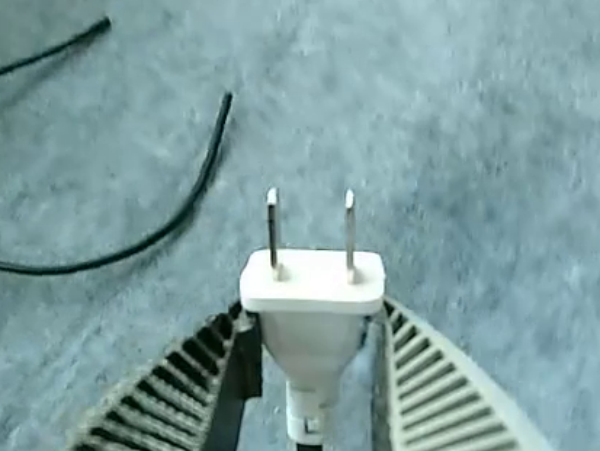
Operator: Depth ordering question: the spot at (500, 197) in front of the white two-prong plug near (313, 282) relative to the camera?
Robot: no
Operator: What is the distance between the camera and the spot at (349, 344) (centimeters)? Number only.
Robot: 12.4
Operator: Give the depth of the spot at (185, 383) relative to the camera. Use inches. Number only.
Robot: 4.0
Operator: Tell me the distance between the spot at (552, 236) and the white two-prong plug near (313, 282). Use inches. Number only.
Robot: 5.3
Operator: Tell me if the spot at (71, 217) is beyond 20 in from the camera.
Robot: no
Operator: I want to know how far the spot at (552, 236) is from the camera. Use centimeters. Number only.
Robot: 22.6
